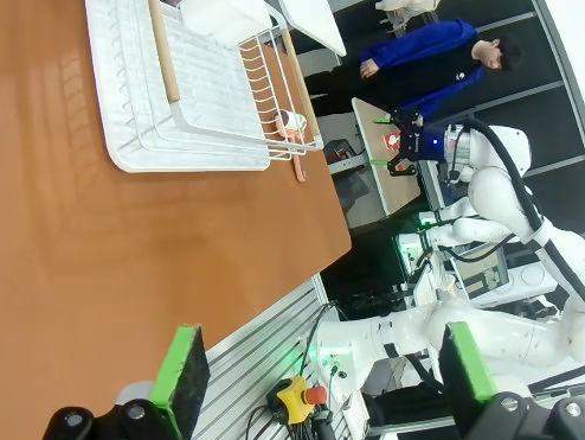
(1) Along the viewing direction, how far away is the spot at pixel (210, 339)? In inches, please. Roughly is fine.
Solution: 23
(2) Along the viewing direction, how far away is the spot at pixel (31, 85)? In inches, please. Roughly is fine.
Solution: 16
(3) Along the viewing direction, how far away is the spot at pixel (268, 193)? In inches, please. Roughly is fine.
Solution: 33
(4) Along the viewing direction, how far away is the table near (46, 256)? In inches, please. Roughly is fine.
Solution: 15
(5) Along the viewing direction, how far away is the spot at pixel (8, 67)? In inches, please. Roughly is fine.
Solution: 15
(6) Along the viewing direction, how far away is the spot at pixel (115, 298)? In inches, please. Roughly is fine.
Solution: 18
